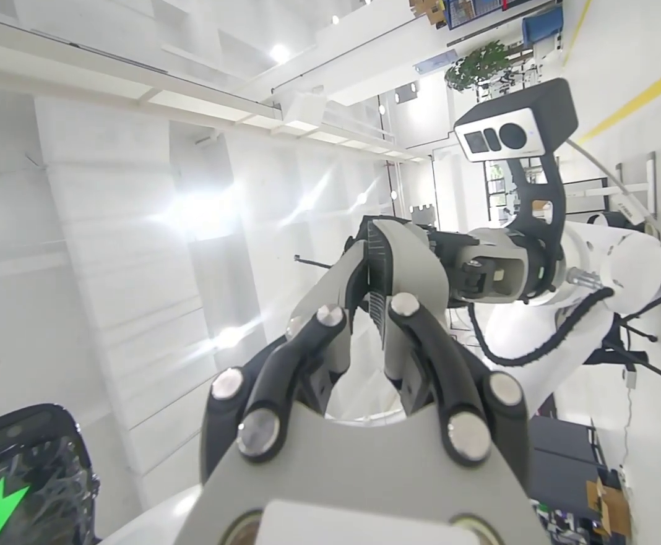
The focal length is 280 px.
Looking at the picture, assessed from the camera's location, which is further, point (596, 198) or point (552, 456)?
point (552, 456)

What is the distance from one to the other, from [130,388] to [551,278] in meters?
4.16

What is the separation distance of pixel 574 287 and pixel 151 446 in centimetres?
443.3

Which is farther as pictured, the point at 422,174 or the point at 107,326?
the point at 422,174

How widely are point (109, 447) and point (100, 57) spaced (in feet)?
12.55

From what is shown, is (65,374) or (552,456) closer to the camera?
(65,374)

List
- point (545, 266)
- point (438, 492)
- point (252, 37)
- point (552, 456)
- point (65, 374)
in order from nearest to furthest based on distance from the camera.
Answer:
point (438, 492), point (545, 266), point (65, 374), point (552, 456), point (252, 37)

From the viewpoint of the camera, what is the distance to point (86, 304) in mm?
3178

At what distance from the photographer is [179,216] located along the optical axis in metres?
3.69

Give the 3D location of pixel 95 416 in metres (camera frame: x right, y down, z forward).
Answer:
(-2.229, 1.351, 3.212)

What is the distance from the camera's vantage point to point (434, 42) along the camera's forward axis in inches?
160.94

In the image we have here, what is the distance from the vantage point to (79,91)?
2.87 metres

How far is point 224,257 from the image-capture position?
165.55 inches

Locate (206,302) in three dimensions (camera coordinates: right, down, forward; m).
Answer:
(-1.643, 0.370, 4.081)

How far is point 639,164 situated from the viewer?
1833 mm

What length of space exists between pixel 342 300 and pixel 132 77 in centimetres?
403.9

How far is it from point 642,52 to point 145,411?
5.65 meters

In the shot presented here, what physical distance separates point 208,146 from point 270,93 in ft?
5.83

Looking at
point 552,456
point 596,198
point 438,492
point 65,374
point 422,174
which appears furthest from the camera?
point 422,174

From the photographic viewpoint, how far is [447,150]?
6.45 m

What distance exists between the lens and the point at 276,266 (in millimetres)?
4887

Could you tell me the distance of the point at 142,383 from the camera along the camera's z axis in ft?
11.60

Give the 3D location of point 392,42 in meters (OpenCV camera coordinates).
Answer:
(1.121, -4.219, 4.429)
